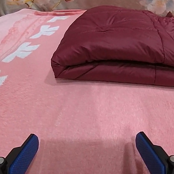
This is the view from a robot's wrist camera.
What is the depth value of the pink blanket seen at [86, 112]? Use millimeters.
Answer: Roughly 147 millimeters.
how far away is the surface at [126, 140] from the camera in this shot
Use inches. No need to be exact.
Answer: Roughly 5 inches.
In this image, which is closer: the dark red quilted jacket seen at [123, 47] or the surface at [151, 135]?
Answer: The surface at [151, 135].
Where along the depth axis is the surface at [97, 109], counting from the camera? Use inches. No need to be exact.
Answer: Roughly 6 inches.
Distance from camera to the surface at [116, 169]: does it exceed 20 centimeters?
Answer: No.
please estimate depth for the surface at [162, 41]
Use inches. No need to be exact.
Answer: Roughly 6 inches.
